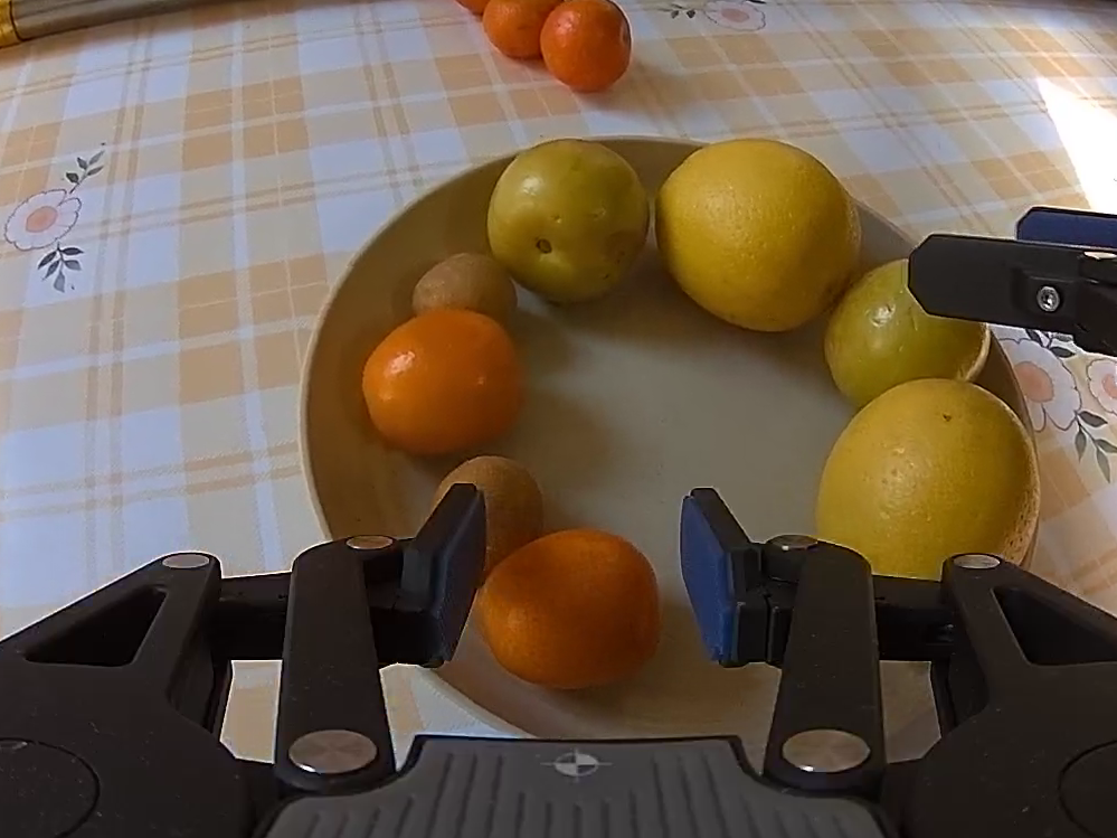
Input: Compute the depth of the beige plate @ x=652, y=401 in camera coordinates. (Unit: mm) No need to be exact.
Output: 228 mm
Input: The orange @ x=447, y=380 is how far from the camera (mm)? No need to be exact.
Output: 192 mm
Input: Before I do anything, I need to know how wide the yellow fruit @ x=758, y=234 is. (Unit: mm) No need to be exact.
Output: 57 mm
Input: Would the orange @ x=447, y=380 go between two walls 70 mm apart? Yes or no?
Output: yes
